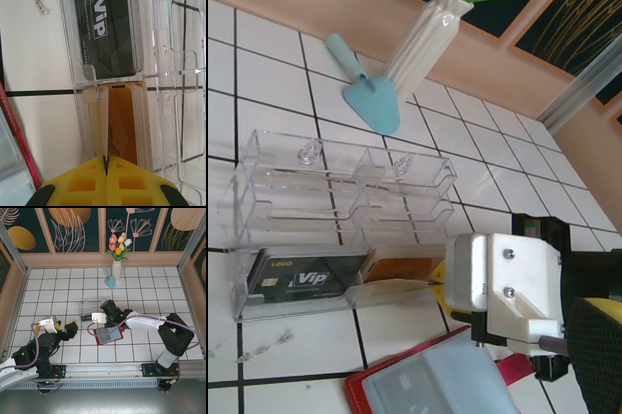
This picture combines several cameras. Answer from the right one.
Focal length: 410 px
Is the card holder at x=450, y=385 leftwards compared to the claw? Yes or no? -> no
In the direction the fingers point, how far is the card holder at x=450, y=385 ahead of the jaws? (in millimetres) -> 153 mm
